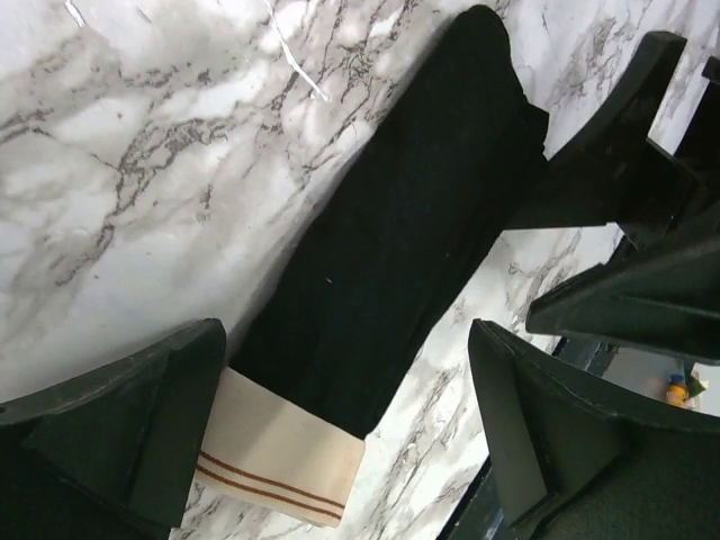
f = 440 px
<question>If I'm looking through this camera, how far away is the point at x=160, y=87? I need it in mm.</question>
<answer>About 125 mm.</answer>
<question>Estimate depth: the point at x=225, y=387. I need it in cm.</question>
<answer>Somewhere near 14.4 cm.</answer>
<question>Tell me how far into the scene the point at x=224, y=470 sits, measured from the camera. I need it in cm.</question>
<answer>Close to 14.1 cm.</answer>
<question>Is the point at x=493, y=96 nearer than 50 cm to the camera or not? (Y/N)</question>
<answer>Y</answer>
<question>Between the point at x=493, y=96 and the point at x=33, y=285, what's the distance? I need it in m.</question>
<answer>Roughly 0.200 m.</answer>
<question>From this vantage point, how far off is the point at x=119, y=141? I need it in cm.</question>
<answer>12.1 cm, roughly.</answer>
